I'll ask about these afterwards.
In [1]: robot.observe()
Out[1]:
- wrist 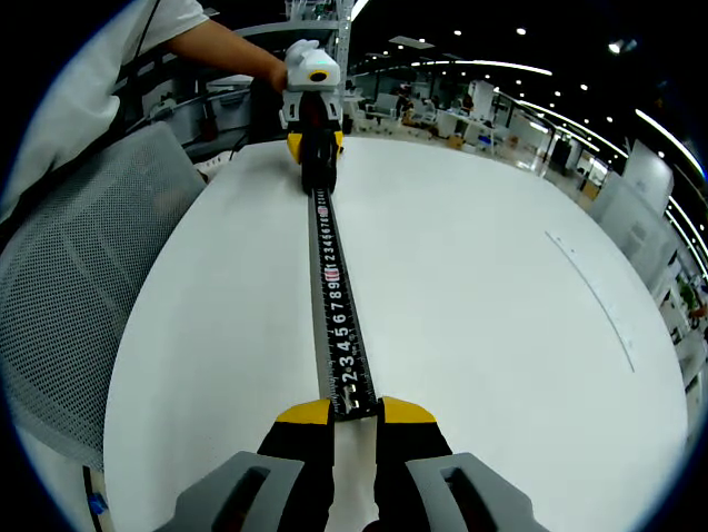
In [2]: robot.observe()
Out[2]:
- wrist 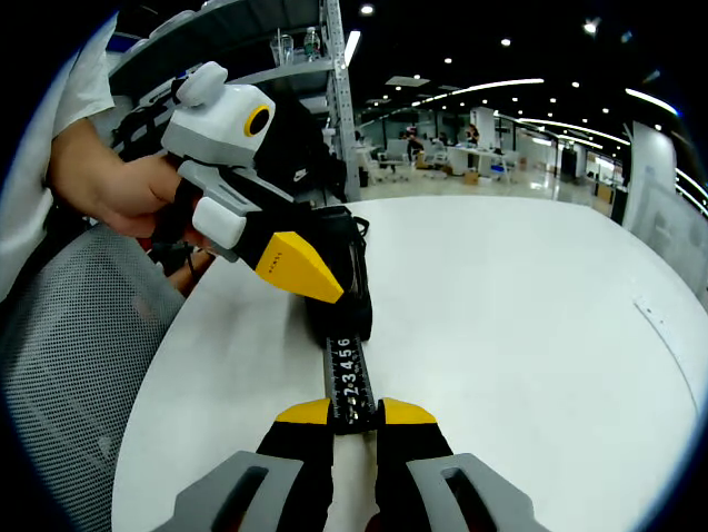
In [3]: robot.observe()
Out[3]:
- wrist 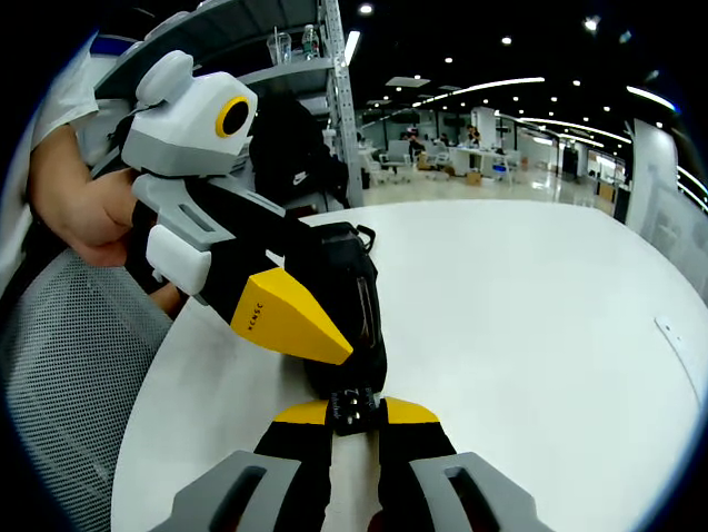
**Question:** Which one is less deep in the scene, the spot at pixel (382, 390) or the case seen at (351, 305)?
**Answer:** case seen at (351, 305)

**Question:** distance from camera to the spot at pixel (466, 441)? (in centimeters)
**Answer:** 9.4

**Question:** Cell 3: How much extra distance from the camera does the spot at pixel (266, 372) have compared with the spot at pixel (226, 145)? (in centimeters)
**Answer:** 4.2

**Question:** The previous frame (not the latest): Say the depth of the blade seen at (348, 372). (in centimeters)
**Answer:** 12.6

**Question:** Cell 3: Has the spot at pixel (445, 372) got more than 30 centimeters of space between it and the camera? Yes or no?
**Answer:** no

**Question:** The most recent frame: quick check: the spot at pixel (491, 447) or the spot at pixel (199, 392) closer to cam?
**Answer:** spot at pixel (491, 447)

